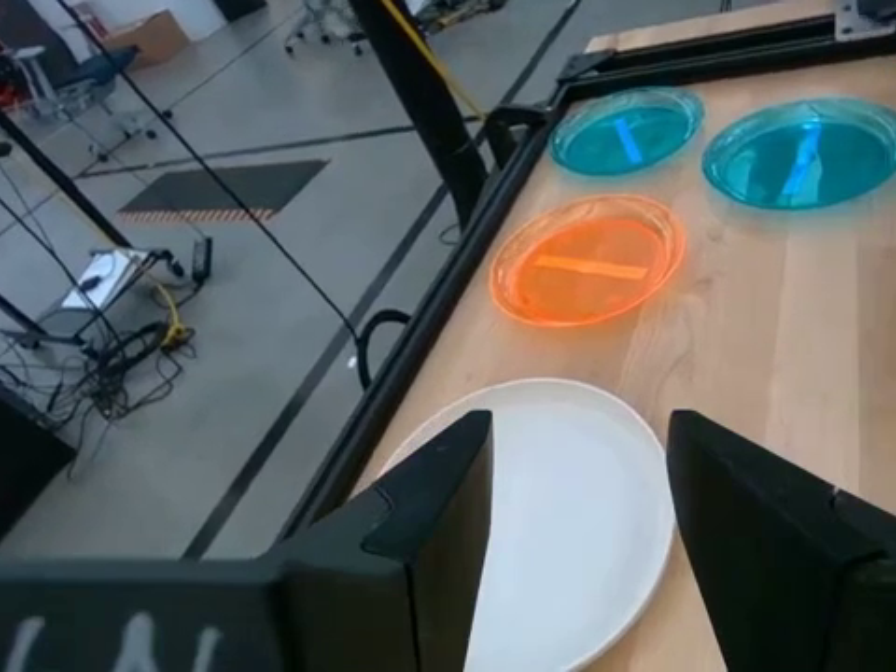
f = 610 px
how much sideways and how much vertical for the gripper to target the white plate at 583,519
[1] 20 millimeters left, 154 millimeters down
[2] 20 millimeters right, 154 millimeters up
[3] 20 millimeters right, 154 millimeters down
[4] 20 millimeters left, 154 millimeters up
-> 3
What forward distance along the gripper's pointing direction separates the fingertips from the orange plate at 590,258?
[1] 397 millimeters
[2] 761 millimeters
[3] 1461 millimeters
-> 1
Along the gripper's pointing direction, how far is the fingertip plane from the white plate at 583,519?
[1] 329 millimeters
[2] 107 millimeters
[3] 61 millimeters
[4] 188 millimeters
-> 4
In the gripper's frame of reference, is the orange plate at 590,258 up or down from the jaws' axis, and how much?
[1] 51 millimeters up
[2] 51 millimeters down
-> 2
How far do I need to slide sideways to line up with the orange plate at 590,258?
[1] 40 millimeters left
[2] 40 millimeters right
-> 2
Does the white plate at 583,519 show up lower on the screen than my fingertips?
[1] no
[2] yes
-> 2
